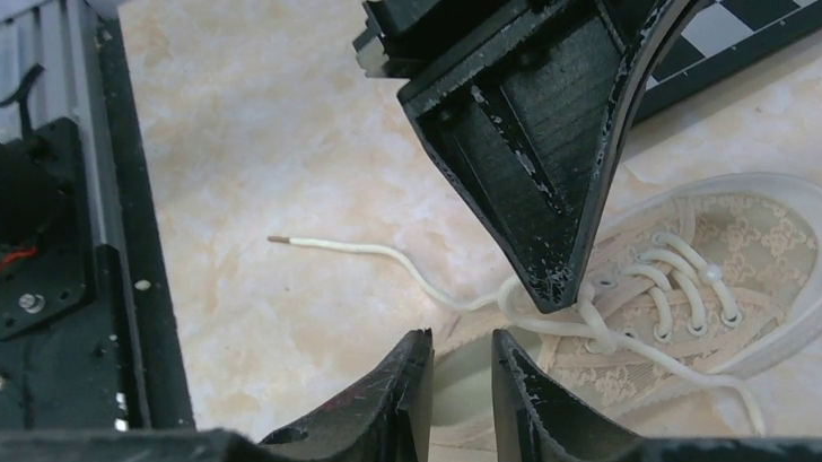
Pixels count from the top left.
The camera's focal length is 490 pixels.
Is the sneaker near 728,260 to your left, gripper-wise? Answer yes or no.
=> no
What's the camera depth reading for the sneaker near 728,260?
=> about 0.234m
